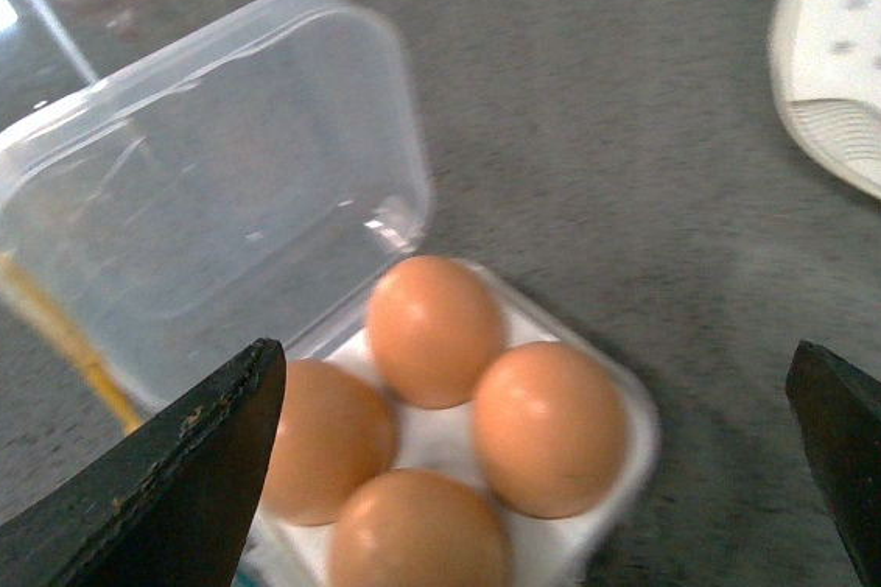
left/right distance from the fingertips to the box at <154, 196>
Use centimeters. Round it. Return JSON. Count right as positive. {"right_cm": -10}
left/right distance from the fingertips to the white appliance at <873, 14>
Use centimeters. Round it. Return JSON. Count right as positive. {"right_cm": 11}
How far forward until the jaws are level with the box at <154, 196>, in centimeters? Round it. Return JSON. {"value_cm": 9}
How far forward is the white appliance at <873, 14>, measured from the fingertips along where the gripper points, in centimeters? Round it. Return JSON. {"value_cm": 12}
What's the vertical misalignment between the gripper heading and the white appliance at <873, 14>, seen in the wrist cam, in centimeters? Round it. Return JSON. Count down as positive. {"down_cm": -3}
